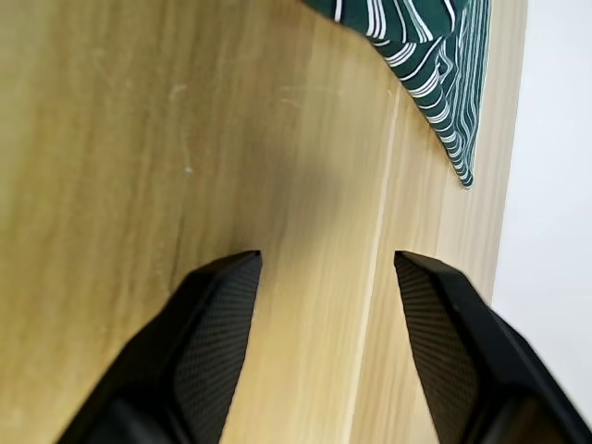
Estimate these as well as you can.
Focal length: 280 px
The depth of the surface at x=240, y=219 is 10.4 centimetres.
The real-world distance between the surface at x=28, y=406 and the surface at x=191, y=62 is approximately 10.9 centimetres.
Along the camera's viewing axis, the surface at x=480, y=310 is 6.3 centimetres out.
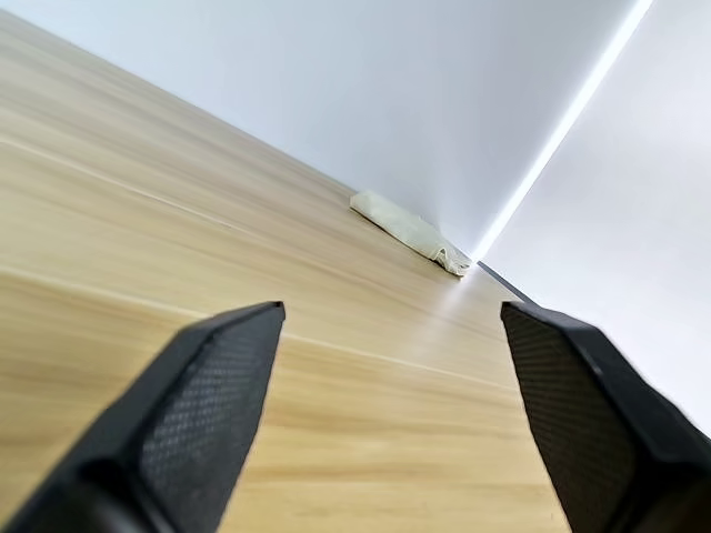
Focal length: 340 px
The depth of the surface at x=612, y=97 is 76.0 centimetres.
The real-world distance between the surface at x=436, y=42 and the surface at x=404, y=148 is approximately 19.3 centimetres.
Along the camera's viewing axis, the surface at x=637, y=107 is 72.3 centimetres out.
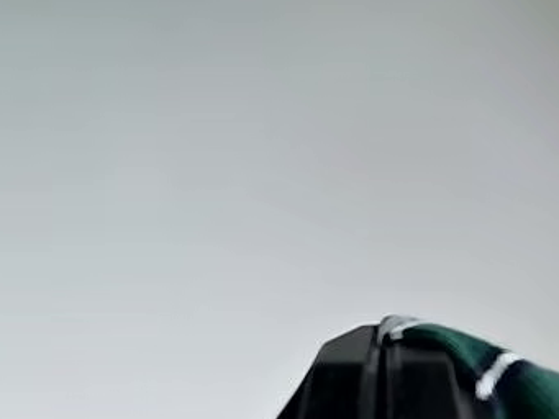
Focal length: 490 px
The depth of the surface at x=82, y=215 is 59.1 centimetres.
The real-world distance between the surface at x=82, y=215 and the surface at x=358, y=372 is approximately 56.4 centimetres.
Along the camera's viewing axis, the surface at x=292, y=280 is 59.2 centimetres out.
